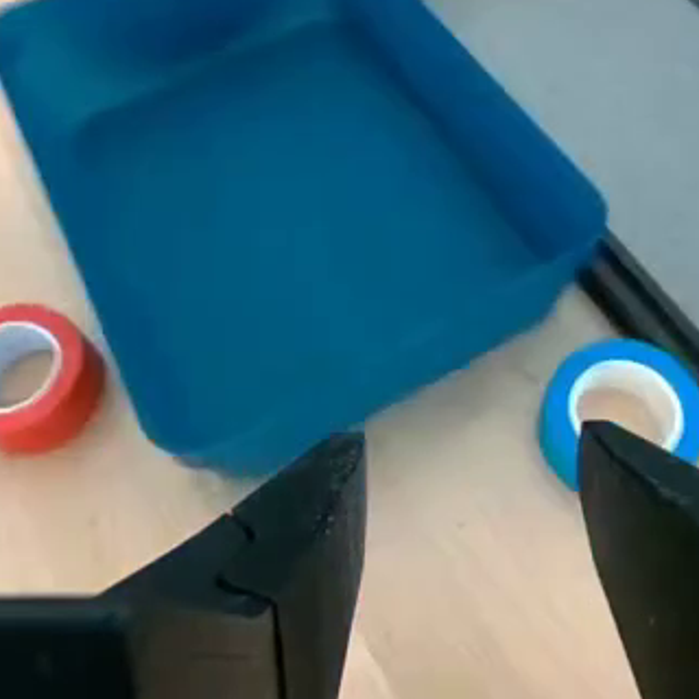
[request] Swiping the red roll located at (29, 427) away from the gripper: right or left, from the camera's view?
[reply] left
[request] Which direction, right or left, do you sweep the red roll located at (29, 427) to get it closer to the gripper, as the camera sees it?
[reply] right
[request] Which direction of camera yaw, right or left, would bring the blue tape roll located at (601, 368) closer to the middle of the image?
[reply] right
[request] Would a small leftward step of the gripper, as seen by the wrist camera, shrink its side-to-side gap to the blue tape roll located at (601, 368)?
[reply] no
